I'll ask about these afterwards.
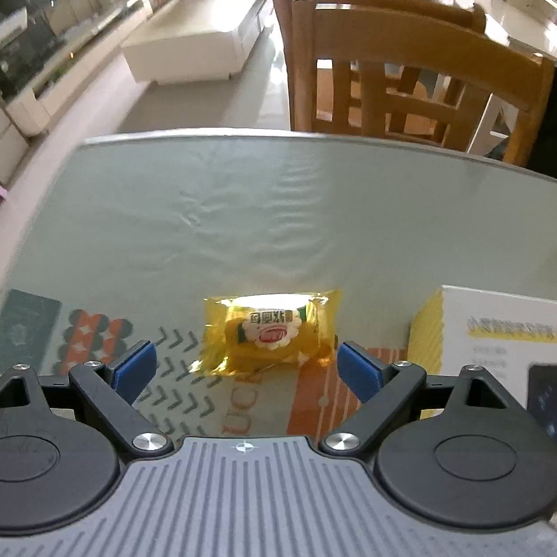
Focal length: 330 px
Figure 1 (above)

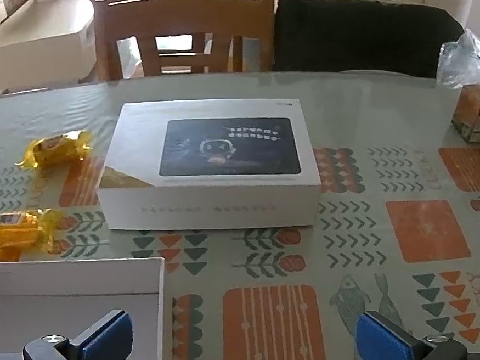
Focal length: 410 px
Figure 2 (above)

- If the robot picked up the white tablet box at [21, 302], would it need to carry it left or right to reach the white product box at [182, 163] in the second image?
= right
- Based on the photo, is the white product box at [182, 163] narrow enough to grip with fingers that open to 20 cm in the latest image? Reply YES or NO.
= NO
